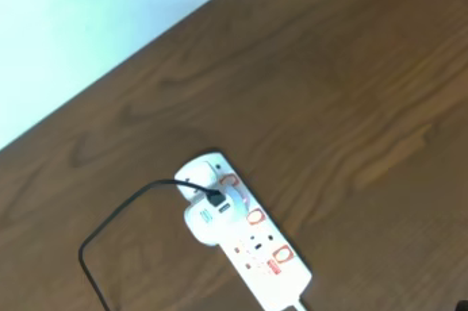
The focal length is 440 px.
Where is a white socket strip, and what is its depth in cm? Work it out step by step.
Position in the image: (271, 267)
Edges: (221, 247), (268, 214)
Size in pixels = √((268 - 221)² + (247 - 214)²) = 57 px
Real size ≈ 6.6 cm
Distance from the camera = focal length × real size / size in pixels = 440 × 6.6 / 57 = 50.9 cm
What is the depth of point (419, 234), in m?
0.491
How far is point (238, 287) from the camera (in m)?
0.518
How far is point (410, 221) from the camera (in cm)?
49.7
